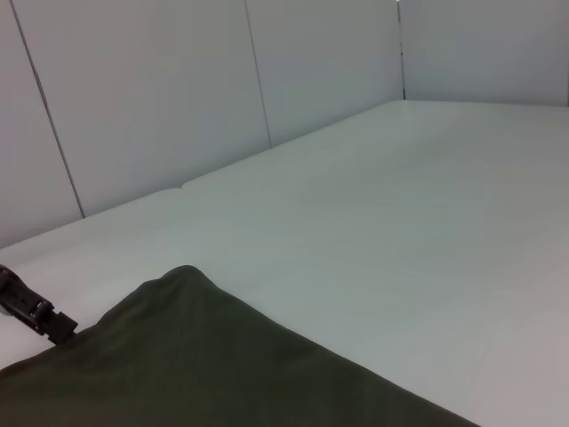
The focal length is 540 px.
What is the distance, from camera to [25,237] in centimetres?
82.5

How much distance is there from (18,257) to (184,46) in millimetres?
431

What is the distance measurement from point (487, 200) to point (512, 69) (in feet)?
1.57

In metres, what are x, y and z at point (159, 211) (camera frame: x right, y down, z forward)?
(-0.201, -0.006, 0.833)

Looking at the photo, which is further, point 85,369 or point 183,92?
point 183,92

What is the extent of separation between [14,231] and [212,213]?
0.30m

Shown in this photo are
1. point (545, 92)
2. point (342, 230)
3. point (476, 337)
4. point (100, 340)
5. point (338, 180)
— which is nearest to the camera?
point (476, 337)

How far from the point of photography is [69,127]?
827mm

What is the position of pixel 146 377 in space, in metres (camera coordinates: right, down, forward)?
(-0.120, 0.136, 0.454)

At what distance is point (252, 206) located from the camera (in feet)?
2.58

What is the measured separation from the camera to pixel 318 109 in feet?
3.77

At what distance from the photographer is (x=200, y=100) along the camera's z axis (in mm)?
962

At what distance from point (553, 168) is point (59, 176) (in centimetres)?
71.7

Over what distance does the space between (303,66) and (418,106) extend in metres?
0.28

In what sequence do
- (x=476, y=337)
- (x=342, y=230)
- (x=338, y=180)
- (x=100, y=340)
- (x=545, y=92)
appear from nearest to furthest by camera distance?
(x=476, y=337)
(x=100, y=340)
(x=342, y=230)
(x=338, y=180)
(x=545, y=92)

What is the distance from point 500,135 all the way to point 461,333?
55.9 cm

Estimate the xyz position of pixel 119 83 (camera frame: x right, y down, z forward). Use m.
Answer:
(-0.270, -0.210, 0.861)

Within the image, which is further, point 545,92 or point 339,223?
point 545,92

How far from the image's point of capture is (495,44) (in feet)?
3.43

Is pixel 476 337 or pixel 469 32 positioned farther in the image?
pixel 469 32

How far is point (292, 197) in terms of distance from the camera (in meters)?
0.80

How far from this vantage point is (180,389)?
432 mm

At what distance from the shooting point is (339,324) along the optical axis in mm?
478
